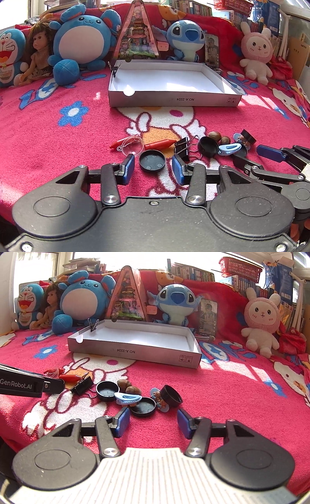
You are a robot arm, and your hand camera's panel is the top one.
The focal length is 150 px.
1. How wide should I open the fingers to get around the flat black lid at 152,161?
A grasp on the flat black lid at 152,161 requires a jaw opening of about 0.033 m.
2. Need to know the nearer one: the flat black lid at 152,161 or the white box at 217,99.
Between the flat black lid at 152,161 and the white box at 217,99, the lens is nearest to the flat black lid.
